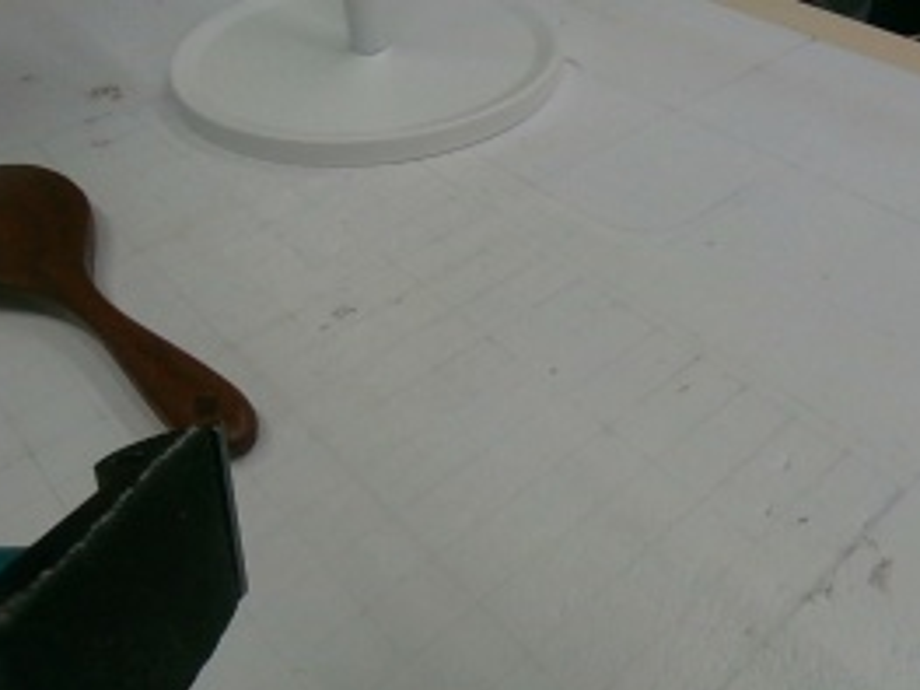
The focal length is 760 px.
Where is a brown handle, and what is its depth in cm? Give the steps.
Location: (190, 394)
Endpoints: (142, 394), (173, 347)
Span in the image = √((173 - 142)² + (394 - 347)²) = 56 px
Physical span ≈ 1.8 cm
Distance = focal length × physical span / span in the image = 760 × 1.8 / 56 = 24.4 cm
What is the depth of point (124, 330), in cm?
25.8
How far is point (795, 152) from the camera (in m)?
0.353
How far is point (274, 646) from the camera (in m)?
0.196
